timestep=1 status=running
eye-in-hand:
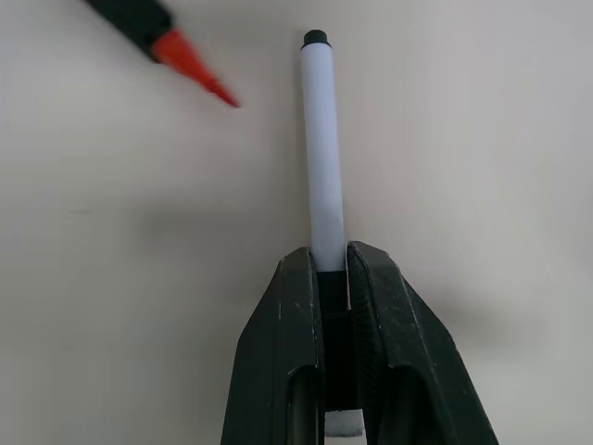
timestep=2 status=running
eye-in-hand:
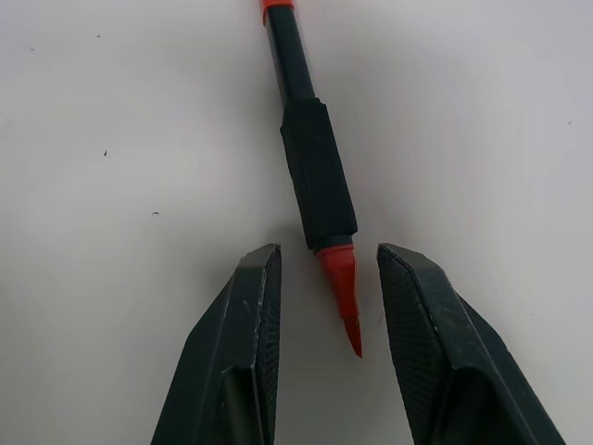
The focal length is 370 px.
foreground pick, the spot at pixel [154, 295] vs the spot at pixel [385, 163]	The spot at pixel [154, 295]
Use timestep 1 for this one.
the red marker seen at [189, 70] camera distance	10.1 cm
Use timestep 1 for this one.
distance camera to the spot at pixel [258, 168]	11.1 cm
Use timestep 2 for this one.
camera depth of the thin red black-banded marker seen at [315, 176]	11.0 cm
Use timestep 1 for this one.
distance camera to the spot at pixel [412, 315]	6.6 cm
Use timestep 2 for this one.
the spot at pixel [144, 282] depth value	10.8 cm
